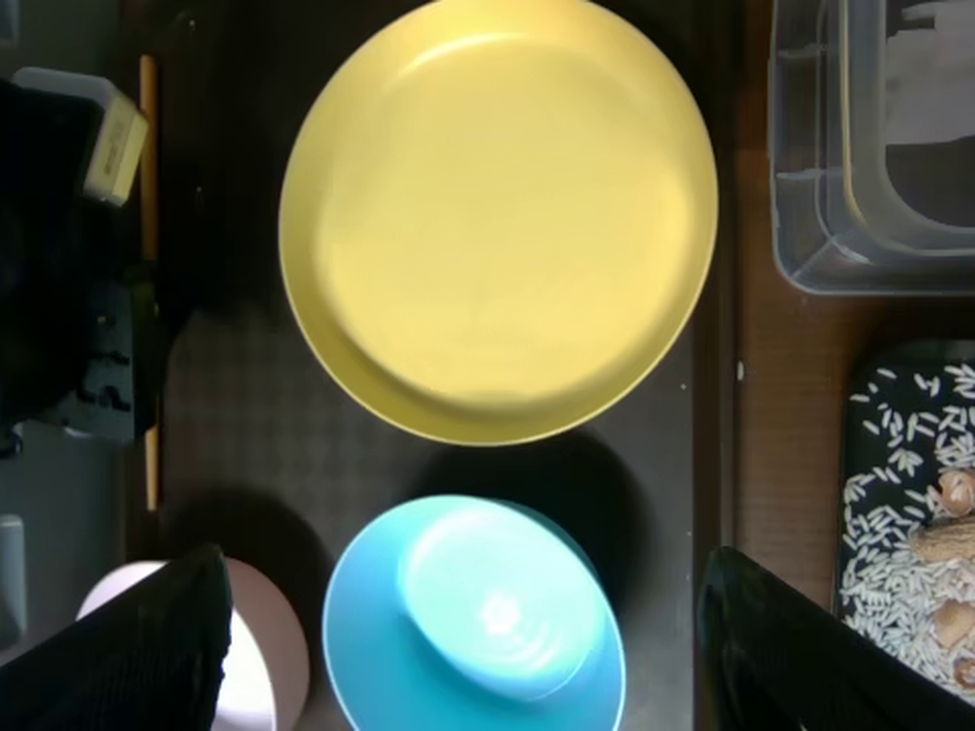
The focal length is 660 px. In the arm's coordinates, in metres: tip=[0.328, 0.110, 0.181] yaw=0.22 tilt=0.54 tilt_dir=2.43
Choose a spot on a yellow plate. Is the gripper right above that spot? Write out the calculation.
Yellow plate: at (496, 234)
Spot straight below the gripper: (613, 447)
Error right in the picture ≈ -0.048 m
Error up in the picture ≈ 0.089 m
Picture right, in the arm's axes = (cos(yaw), sin(yaw)) = (cos(0.22), sin(0.22)) = (0.976, 0.218)
Picture up, in the arm's axes = (-sin(yaw), cos(yaw)) = (-0.218, 0.976)
Move = error right * picture right + error up * picture up = -0.048 * (0.976, 0.218) + 0.089 * (-0.218, 0.976) = (-0.066, 0.076) m
Target = tip + move = (0.328, 0.110) + (-0.066, 0.076) = (0.262, 0.186) m
Length of the move = sqrt((-0.066)^2 + 0.076^2) = 0.101 m
Lined up (within 0.02 m)? 0.101 >= 0.02, so no
